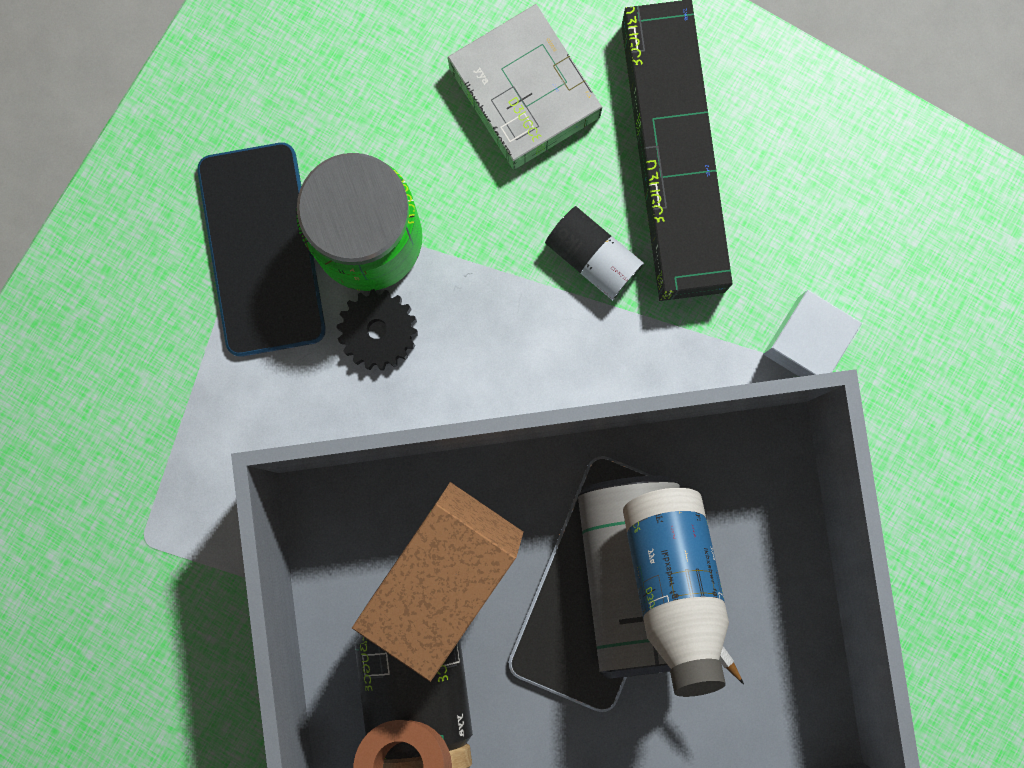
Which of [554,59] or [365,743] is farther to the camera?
[554,59]

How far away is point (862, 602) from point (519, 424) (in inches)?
9.59

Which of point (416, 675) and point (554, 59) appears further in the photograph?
point (554, 59)

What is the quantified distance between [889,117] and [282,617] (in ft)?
1.76

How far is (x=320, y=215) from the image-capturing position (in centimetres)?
91.3

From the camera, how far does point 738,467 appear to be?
0.99 metres

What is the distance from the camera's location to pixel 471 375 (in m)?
1.00

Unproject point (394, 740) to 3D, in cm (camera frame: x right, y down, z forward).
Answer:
(-7.1, 21.7, 89.0)

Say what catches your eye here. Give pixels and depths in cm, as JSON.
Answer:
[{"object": "block", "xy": [812, 336], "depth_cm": 96.9}, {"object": "phone", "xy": [260, 250], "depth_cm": 100.5}]

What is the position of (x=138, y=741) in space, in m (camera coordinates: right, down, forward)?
(-0.250, 0.240, 0.981)

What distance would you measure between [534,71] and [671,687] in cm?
42.6

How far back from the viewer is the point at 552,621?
97.6cm

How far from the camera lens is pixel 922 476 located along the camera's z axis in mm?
996

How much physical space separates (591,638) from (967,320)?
33.8 cm

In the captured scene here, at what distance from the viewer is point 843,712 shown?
38.47 inches

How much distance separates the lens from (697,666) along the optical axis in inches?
32.73

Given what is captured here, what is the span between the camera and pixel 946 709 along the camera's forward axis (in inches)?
38.60

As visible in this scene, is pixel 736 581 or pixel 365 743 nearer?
pixel 365 743
